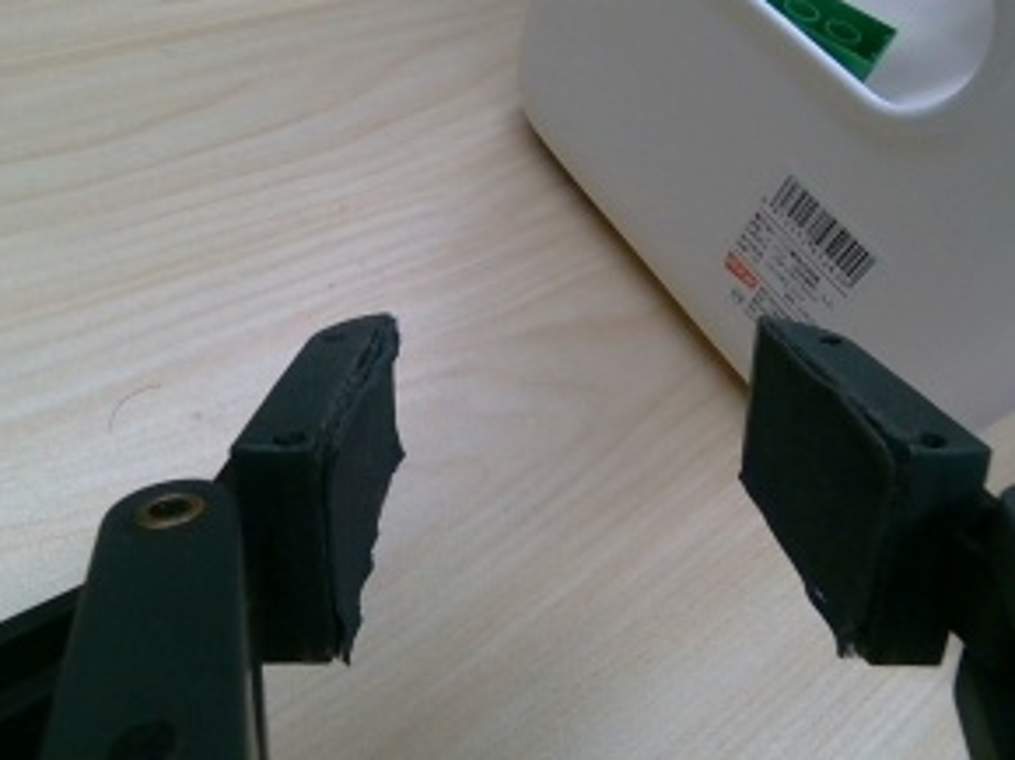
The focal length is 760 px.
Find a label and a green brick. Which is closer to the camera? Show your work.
Label: at (796, 260), depth ≈ 15.6 cm
Green brick: at (852, 36), depth ≈ 25.8 cm
Depths: 15.6 < 25.8
Closer: label
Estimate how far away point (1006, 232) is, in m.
0.121
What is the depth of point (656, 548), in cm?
16.9
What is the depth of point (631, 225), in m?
0.201
